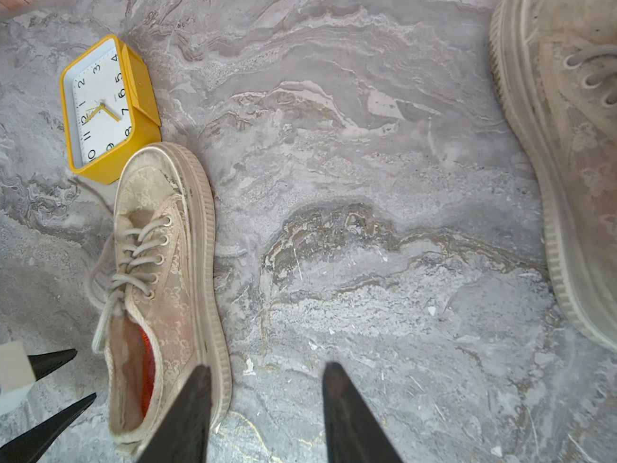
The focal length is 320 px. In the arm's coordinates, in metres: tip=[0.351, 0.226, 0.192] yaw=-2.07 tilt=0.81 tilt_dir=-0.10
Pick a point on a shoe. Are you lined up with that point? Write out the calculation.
Shoe: at (611, 82)
Where the gripper would land if it went straight down: (355, 329)
Offset right in the image: about 0.159 m
Offset up in the image: about 0.136 m
Image right, in the arm's axes = (cos(yaw), sin(yaw)) = (cos(-2.07), sin(-2.07)) = (-0.479, -0.878)
Image up, in the arm's axes = (-sin(yaw), cos(yaw)) = (0.878, -0.479)
Move = offset right * image right + offset up * image up = 0.159 * (-0.479, -0.878) + 0.136 * (0.878, -0.479) = (0.043, -0.205) m
Target = tip + move = (0.351, 0.226) + (0.043, -0.205) = (0.394, 0.021) m
Distance to move = sqrt(0.043^2 + (-0.205)^2) = 0.209 m
Lined up (within 0.02 m)? 0.209 >= 0.02, so no
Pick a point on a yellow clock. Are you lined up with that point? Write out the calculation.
Yellow clock: at (113, 122)
Where the gripper would land if it went straight down: (355, 329)
Offset right in the image: about -0.251 m
Offset up in the image: about 0.199 m
Image right, in the arm's axes = (cos(yaw), sin(yaw)) = (cos(-2.07), sin(-2.07)) = (-0.479, -0.878)
Image up, in the arm's axes = (-sin(yaw), cos(yaw)) = (0.878, -0.479)
Move = offset right * image right + offset up * image up = -0.251 * (-0.479, -0.878) + 0.199 * (0.878, -0.479) = (0.295, 0.125) m
Target = tip + move = (0.351, 0.226) + (0.295, 0.125) = (0.646, 0.351) m
Distance to move = sqrt(0.295^2 + 0.125^2) = 0.320 m
Lined up (within 0.02 m)? 0.320 >= 0.02, so no
